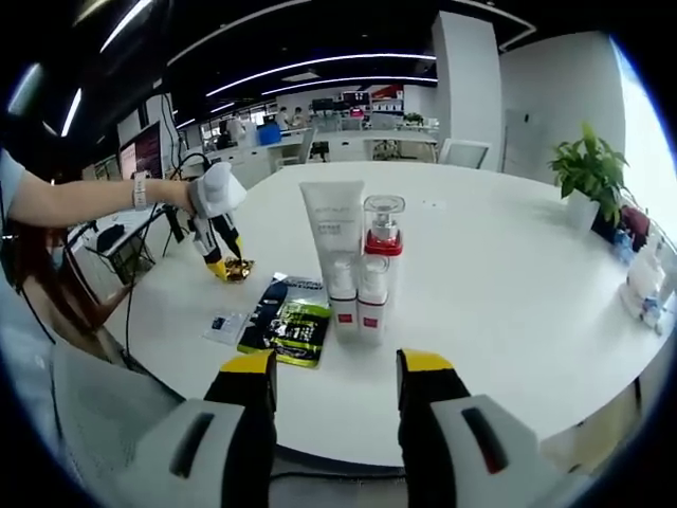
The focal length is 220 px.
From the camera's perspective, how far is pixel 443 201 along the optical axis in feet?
1.98

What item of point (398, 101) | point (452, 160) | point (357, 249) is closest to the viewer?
point (357, 249)

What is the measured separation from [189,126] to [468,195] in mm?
6532

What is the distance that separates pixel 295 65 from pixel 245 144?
2.83m

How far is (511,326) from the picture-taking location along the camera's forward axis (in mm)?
235

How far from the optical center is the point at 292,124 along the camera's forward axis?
4.97m

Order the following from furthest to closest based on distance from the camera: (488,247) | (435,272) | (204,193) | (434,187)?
(434,187), (488,247), (435,272), (204,193)

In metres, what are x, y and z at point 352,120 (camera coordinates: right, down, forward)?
(0.318, -2.601, 3.800)

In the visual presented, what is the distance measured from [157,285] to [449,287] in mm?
602

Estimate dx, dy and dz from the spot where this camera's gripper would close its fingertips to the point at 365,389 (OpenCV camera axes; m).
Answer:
(0.020, 0.094, 0.081)

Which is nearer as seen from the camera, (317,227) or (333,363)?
(317,227)

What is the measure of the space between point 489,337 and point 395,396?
0.500 feet

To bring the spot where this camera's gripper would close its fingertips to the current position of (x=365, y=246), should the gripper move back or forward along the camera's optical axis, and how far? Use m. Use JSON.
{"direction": "forward", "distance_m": 0.089}

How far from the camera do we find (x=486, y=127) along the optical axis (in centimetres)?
189.6

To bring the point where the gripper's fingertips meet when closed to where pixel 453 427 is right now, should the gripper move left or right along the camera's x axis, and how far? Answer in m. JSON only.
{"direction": "right", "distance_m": 0.023}

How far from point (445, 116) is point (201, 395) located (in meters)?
3.05

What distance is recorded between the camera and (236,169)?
105.94 inches

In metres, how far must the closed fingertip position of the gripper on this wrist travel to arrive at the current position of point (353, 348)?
0.14

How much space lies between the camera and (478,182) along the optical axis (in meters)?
0.77

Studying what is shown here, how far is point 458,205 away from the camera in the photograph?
0.57m

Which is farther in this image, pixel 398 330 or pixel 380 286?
pixel 398 330

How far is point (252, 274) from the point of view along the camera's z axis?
39.7 cm

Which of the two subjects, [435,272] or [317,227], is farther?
[435,272]

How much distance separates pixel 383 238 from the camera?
0.21 meters

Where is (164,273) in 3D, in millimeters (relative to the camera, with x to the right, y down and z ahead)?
(-425, 51, 429)

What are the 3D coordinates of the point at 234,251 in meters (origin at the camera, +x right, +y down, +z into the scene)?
(-0.202, -0.003, 0.408)

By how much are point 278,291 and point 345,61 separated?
5.70m
